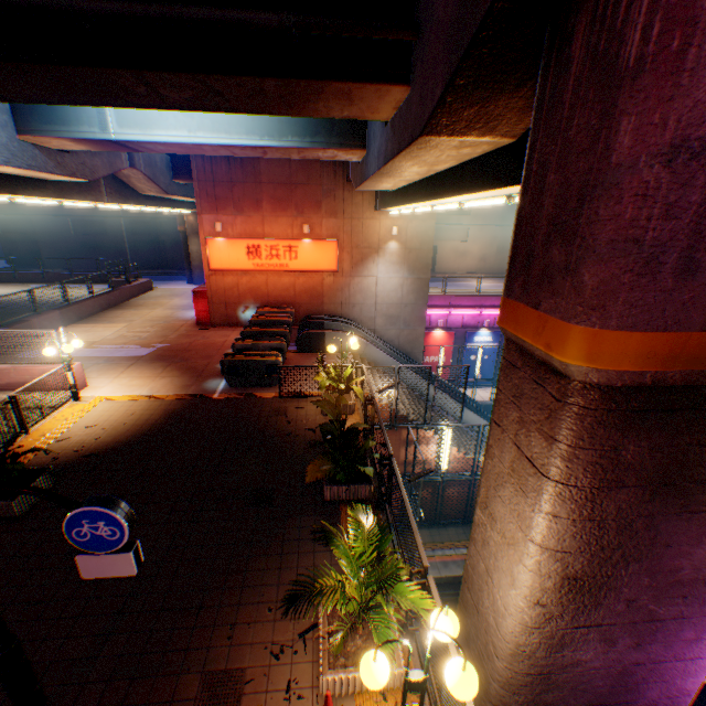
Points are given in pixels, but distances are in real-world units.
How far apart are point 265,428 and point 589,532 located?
27.3 ft

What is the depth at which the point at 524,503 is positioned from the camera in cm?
371

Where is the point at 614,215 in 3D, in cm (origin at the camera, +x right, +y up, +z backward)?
(184, 97, -248)

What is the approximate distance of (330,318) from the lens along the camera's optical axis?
64.4ft

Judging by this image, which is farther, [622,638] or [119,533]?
[622,638]

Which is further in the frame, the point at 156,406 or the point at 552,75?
the point at 156,406

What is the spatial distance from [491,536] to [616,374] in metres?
2.71

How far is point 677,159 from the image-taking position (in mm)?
2281

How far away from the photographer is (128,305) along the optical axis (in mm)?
24125

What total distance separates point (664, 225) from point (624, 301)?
54 cm

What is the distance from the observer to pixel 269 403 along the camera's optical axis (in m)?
11.6

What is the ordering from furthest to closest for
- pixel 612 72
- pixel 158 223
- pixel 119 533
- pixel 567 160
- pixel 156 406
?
pixel 158 223
pixel 156 406
pixel 119 533
pixel 567 160
pixel 612 72

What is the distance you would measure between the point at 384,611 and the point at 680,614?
3.39 m

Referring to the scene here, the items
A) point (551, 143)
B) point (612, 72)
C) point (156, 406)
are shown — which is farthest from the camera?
point (156, 406)

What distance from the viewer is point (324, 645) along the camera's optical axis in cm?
461

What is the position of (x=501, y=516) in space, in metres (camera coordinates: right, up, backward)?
(1.76, -1.94, -4.19)

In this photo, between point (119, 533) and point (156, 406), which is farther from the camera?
point (156, 406)

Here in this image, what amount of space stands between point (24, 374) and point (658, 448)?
1604 cm

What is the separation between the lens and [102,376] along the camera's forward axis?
13266mm

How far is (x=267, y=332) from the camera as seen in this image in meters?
15.6

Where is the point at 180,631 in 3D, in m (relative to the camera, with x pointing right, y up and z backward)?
(-2.52, -4.06, -5.15)

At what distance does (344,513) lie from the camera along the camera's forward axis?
7285mm

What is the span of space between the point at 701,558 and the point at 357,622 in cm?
402
